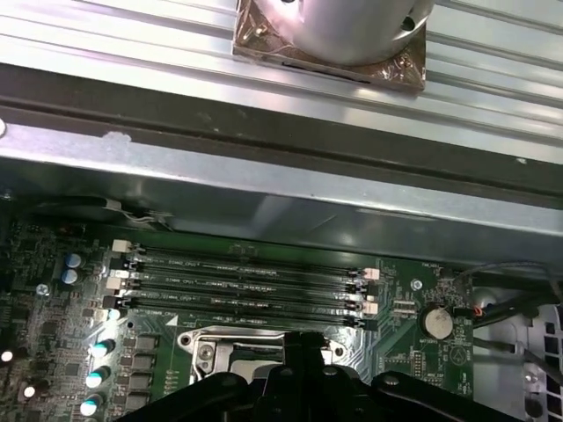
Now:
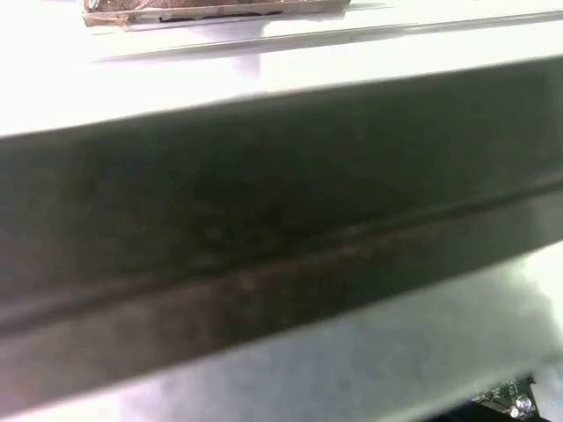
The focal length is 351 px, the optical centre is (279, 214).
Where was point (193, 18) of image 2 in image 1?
[305, 69]
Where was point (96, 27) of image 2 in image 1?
[238, 56]
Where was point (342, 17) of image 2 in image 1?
[414, 99]
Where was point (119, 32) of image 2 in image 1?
[252, 63]
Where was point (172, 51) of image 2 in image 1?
[283, 86]
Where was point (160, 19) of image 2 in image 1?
[282, 63]
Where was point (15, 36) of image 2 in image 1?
[187, 47]
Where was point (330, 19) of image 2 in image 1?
[403, 98]
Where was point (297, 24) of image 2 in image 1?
[377, 94]
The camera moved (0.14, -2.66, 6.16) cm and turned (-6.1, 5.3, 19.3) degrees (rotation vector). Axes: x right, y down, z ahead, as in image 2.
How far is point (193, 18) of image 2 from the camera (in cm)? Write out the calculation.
Match in image 1: (305, 69)
Lens distortion: small
With the camera's turn undone = (305, 69) rotated by (6.1, -5.3, -19.3) degrees = (215, 28)
Parallax in x = 215 - 193 = 22 px
Pixels from centre = 215 - 279 = -64 px
Depth = (focal length * move right - pixels from centre * move ahead) / parallax = (351 * 0.14 - (-64) * 6.16) / 22 = (49.14 - (-394.24)) / 22 = 443.38 / 22 = 20.2 cm
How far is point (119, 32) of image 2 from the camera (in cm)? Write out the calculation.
Match in image 1: (252, 63)
Lens distortion: small
With the camera's turn undone = (252, 63) rotated by (6.1, -5.3, -19.3) degrees = (159, 38)
Parallax in x = 159 - 119 = 40 px
Pixels from centre = 159 - 279 = -120 px
Depth = (focal length * move right - pixels from centre * move ahead) / parallax = (351 * 0.14 - (-120) * 6.16) / 40 = (49.14 - (-739.2)) / 40 = 788.34 / 40 = 19.7 cm
